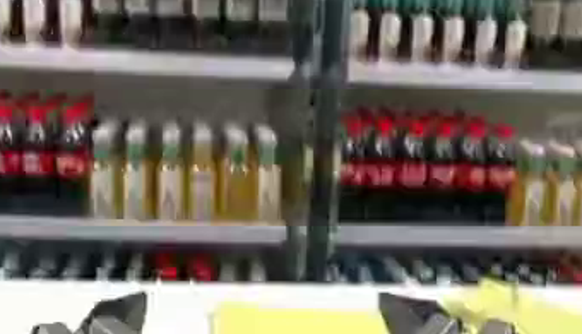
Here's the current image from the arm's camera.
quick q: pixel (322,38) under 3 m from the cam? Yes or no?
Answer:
Yes.
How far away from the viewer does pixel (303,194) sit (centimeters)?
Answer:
About 116.8 cm.
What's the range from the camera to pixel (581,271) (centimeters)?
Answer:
About 146.8 cm.
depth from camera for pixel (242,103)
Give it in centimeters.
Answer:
About 151.1 cm.
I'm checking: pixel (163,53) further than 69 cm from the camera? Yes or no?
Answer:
Yes.
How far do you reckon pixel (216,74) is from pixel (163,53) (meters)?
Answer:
About 0.122 m.
